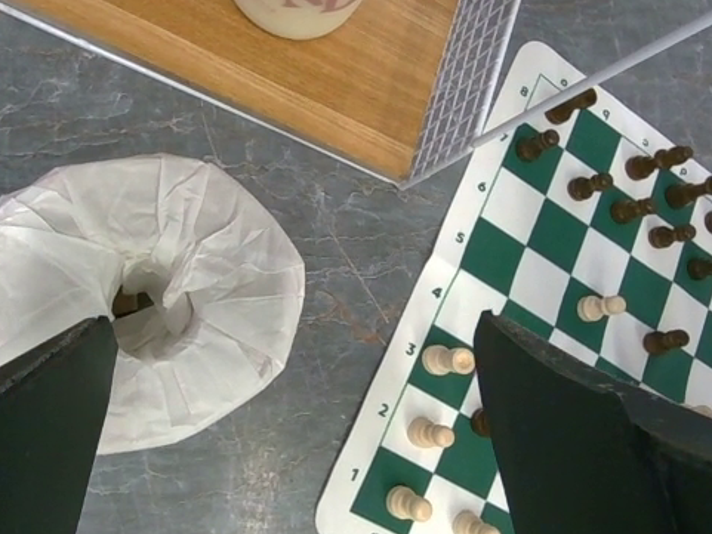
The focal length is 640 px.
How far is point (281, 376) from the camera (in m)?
0.33
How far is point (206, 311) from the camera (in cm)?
21.4
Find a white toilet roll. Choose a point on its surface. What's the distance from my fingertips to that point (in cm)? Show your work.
Where the fingertips would meet: at (294, 333), depth ≈ 14.9 cm
White toilet roll: at (213, 268), depth ≈ 21.6 cm
Ahead = object depth − fingertip depth = 21.6 − 14.9 = 6.7 cm
Right of the fingertips ≈ -2.8 cm
Down from the fingertips ≈ -1.3 cm
Total distance = √(ahead² + right² + down²) = √(6.7² + (-2.8)² + (-1.3)²) = 7.4 cm
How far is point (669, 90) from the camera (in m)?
0.45
